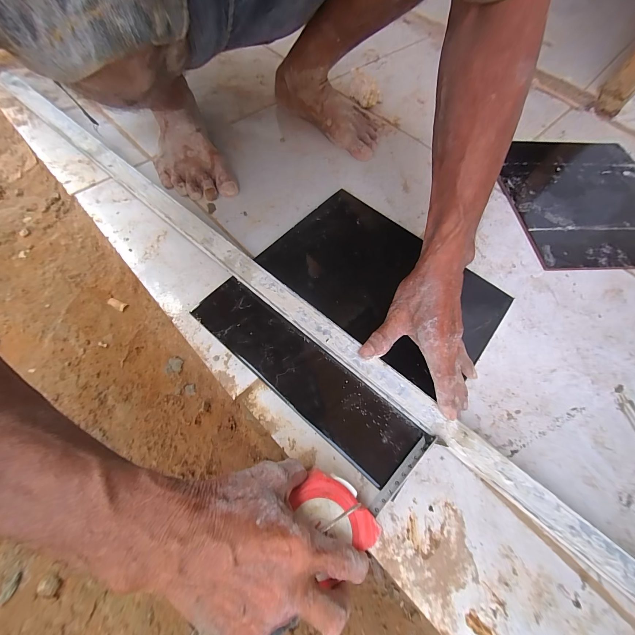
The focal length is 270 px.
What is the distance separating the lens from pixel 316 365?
305mm

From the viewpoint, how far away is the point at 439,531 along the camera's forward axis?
0.839ft

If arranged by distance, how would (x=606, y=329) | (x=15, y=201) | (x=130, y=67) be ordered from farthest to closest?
(x=15, y=201) > (x=606, y=329) > (x=130, y=67)

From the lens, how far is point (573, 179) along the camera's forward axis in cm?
48.5

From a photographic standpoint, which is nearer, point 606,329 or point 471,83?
point 471,83

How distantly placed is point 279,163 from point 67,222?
334mm

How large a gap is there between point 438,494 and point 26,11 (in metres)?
0.434

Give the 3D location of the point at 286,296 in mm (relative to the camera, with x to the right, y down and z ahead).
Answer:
(-37, -25, 322)

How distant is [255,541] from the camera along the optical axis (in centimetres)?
16.2

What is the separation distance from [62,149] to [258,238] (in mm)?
373

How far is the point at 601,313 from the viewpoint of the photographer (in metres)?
0.373

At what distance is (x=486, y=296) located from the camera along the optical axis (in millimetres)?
361

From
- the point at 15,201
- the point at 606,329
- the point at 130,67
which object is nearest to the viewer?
the point at 130,67

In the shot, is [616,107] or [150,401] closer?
[150,401]

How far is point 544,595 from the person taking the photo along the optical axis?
24.2 centimetres

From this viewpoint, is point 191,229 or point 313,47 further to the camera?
point 313,47

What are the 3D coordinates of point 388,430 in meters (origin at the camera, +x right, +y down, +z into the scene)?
(0.074, 0.118, 0.281)

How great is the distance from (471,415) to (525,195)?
0.390 meters

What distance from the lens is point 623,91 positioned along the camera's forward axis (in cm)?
55.1

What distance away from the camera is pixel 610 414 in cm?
31.5

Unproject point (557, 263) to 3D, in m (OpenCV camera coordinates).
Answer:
(0.351, -0.078, 0.395)

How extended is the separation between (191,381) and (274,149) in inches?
16.19

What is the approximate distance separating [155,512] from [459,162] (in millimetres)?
342
